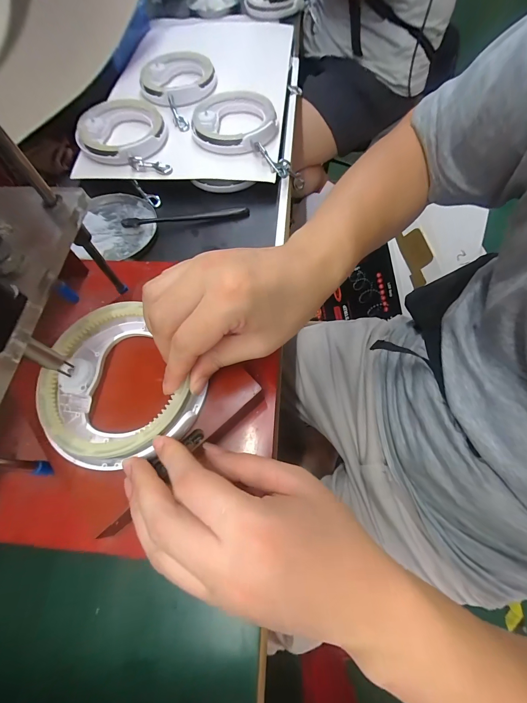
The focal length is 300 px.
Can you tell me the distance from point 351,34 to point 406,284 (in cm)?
62.4

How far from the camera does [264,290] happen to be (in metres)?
0.185

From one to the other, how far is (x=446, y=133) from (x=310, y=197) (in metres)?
0.759

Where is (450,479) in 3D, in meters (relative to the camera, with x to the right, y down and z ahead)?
(0.202, 0.138, 0.321)

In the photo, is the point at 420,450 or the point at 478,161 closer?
the point at 478,161

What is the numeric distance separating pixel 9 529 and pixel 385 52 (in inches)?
45.94

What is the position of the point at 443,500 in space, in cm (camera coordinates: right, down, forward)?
(21.1, 17.4, 34.6)

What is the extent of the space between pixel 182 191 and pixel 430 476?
19.96 inches

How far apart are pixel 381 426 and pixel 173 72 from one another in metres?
0.712

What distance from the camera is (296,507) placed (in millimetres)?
168

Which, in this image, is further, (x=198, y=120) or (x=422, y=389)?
(x=198, y=120)

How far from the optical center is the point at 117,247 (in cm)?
40.4

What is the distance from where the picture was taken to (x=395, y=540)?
0.382 metres

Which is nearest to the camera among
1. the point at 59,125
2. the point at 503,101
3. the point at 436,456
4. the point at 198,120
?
the point at 503,101

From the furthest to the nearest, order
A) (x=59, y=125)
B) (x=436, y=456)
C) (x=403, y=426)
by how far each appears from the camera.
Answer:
(x=59, y=125) > (x=403, y=426) > (x=436, y=456)

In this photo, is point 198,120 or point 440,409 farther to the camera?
point 198,120

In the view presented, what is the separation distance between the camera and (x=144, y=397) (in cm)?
24.5

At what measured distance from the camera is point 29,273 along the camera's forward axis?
0.614ft

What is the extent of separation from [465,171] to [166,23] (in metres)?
0.826

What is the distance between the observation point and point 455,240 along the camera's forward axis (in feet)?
2.272

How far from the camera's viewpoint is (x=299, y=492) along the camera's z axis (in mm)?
182

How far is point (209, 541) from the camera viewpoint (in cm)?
15.3

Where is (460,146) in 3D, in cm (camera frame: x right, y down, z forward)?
(16.8, -17.5, 25.4)
